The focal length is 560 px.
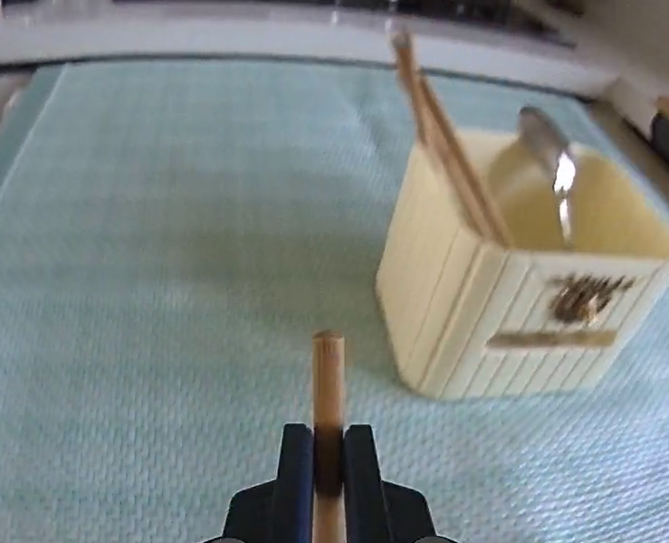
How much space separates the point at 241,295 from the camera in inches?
15.20

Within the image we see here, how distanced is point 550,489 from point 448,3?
2.741 ft

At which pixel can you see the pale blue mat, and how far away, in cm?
(147, 208), 44.3 cm

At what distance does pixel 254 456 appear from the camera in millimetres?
295

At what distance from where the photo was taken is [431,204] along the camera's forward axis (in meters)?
0.310

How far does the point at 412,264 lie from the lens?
33.8cm

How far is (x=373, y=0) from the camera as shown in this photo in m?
0.825

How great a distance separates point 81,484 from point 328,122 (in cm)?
45.4

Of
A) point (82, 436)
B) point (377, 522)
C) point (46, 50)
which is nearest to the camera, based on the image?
point (377, 522)

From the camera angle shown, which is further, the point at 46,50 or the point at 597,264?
the point at 46,50

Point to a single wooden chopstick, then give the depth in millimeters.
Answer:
[328, 516], 114 millimeters

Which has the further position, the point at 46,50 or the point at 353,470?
the point at 46,50

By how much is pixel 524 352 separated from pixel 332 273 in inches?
6.24

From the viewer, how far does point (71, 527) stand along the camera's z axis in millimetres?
243

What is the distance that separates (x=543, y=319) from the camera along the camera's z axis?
0.299 m

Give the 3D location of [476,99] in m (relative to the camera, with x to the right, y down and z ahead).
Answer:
(0.191, -0.233, 0.713)

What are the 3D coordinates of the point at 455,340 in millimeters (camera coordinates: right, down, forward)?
(68, 38, 306)

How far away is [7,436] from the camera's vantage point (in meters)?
0.274

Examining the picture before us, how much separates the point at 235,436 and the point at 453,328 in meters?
0.136

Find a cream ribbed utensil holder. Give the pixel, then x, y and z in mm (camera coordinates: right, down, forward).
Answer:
(518, 290), at (95, 9, 279)
